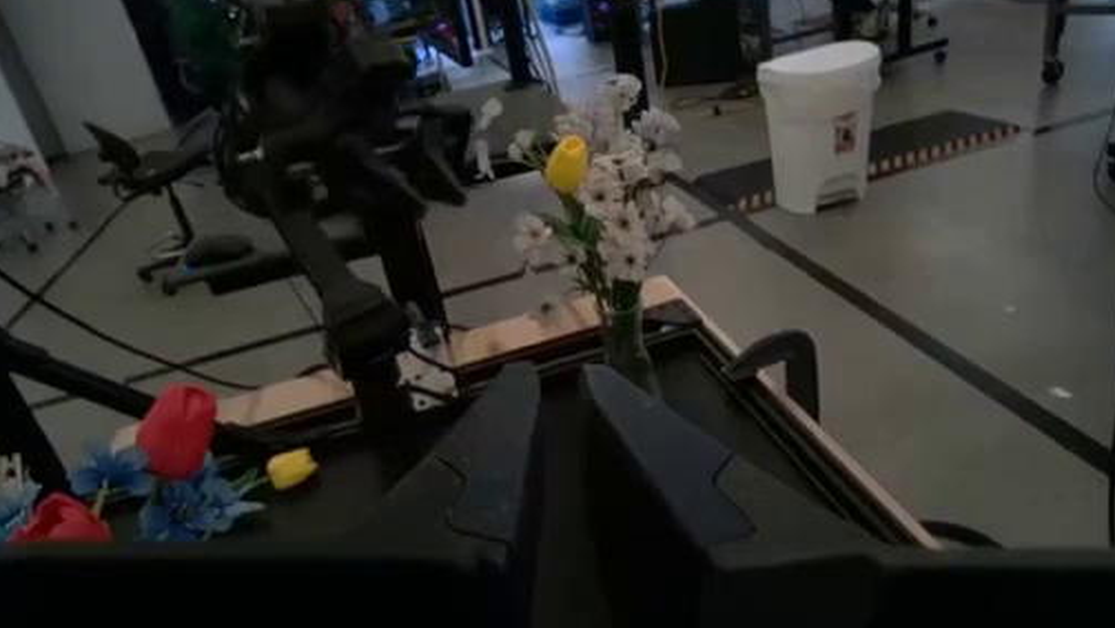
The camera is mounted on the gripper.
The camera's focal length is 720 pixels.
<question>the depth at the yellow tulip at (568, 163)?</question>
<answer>Its depth is about 0.54 metres.</answer>
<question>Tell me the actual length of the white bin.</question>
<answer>I'd put the white bin at 0.60 metres.</answer>
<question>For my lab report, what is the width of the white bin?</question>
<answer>0.37 metres</answer>
